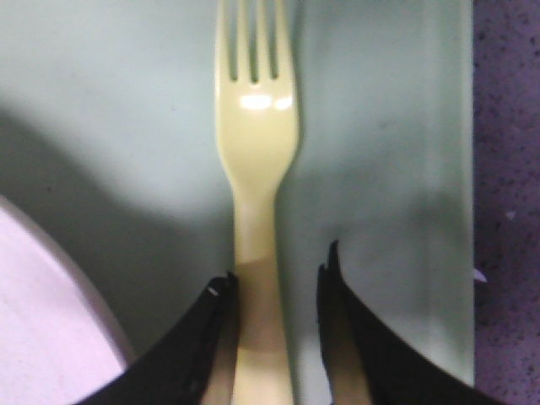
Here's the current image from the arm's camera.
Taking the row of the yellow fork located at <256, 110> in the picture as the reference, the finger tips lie below it.
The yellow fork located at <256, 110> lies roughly 57 mm from the fingertips.
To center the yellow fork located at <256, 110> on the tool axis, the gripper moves 6 mm left and 51 mm up.
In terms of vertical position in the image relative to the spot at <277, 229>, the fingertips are further down.
